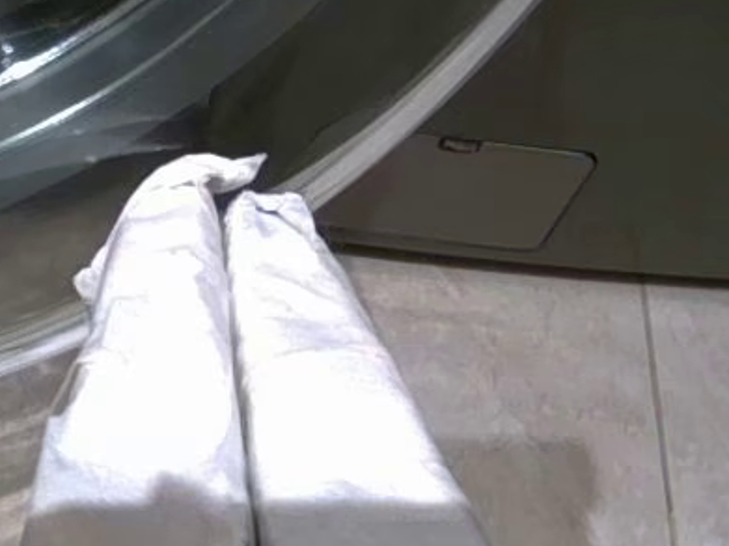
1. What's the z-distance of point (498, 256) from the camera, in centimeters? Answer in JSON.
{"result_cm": 84.5}
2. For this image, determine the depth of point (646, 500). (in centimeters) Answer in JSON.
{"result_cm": 81.0}
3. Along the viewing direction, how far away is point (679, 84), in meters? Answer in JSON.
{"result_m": 0.697}
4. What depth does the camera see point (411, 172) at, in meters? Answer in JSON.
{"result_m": 0.757}
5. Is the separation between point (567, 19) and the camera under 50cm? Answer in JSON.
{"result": false}
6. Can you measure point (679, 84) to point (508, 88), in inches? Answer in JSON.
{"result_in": 3.5}
